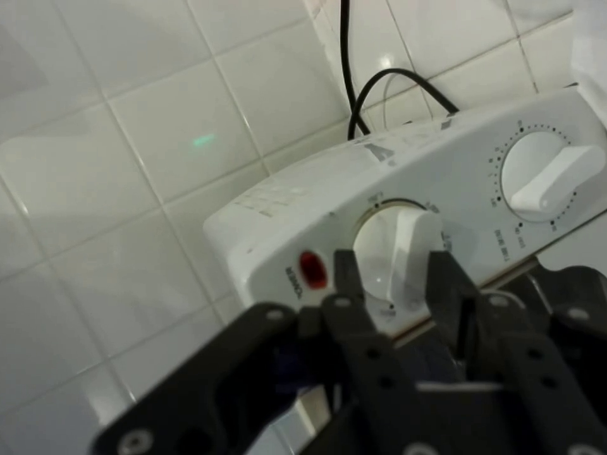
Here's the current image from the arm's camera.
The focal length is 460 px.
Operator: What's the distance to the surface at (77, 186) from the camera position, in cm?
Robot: 44.7 centimeters
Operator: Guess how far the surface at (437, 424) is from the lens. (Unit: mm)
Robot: 76 millimeters
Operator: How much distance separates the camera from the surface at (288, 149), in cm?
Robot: 50.1 centimeters
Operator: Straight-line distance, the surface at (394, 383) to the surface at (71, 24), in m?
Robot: 0.479 meters
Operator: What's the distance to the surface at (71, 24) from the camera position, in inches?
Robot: 17.4 inches
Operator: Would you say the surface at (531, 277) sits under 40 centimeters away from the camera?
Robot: yes
